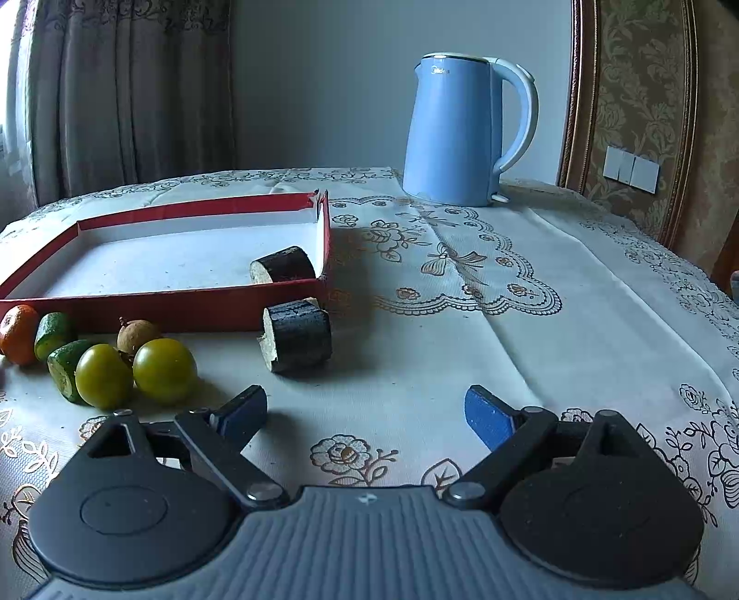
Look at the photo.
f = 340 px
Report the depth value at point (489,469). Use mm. 64
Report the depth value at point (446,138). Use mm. 437
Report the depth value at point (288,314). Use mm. 173
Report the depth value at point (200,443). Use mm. 72
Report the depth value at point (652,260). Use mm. 368
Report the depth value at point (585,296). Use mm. 270
